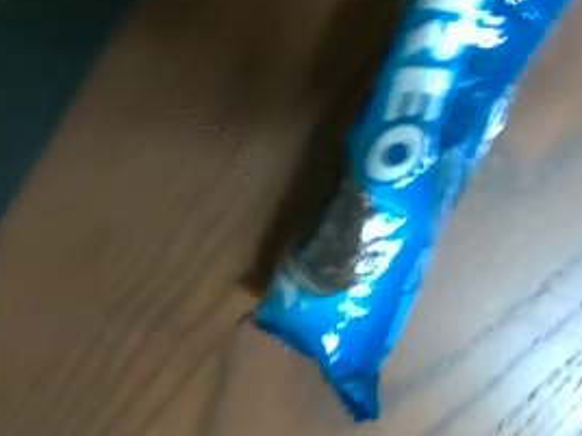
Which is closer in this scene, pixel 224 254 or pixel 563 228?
pixel 563 228

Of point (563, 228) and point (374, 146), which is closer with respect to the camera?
point (374, 146)

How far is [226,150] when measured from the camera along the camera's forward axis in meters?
0.249

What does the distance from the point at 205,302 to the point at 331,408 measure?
59 millimetres

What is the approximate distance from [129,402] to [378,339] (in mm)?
118

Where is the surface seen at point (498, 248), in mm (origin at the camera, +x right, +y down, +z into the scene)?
(67, 9, 234)

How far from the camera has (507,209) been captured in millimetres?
231

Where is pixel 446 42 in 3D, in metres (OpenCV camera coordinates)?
(0.040, -0.045, 0.180)

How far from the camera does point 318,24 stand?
23.3 centimetres

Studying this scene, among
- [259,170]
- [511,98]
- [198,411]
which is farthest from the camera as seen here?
[198,411]

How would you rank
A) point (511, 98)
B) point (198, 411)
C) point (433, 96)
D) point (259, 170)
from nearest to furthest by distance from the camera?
1. point (433, 96)
2. point (511, 98)
3. point (259, 170)
4. point (198, 411)

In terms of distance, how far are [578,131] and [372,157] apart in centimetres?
7.4

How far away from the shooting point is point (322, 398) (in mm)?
259

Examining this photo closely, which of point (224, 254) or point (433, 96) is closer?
point (433, 96)

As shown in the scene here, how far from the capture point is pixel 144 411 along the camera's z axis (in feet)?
0.914

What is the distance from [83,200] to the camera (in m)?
0.267

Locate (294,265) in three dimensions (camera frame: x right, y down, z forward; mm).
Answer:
(1, 14, 209)

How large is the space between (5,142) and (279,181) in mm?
94

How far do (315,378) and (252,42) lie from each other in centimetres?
12.1

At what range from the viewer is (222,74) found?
24.4 centimetres

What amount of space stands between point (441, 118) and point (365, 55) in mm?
54

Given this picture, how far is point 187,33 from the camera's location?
0.802 ft

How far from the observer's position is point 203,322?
0.870 ft
